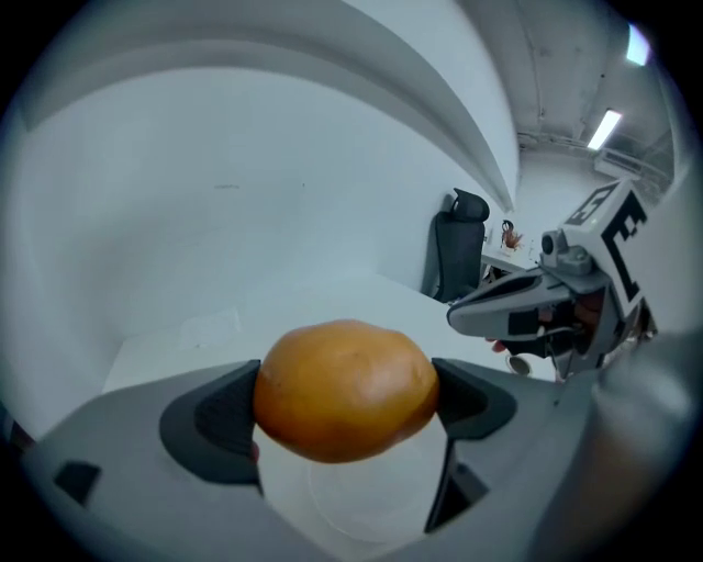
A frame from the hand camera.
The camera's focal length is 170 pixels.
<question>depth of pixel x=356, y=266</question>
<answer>Close to 56.4 cm.</answer>
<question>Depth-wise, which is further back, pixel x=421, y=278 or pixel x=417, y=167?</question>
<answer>Looks like pixel x=421, y=278.</answer>
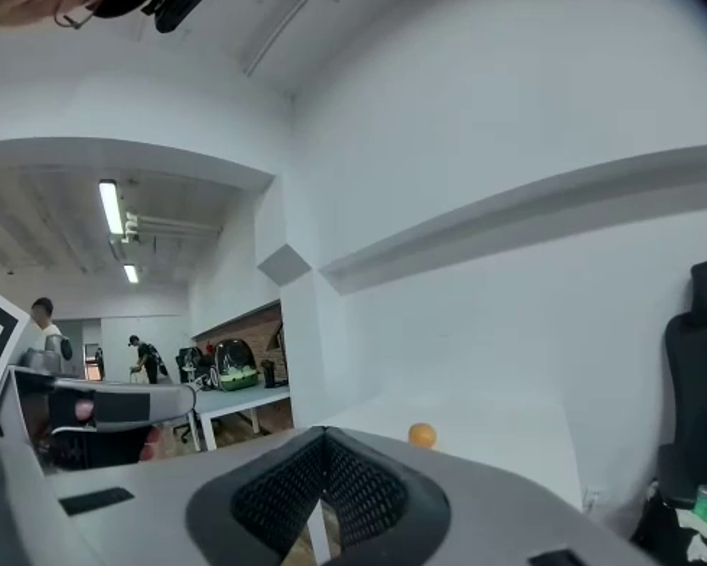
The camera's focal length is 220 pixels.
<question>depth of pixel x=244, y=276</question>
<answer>Close to 208.4 cm.</answer>
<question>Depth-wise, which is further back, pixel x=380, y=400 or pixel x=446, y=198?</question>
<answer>Looks like pixel x=380, y=400.</answer>
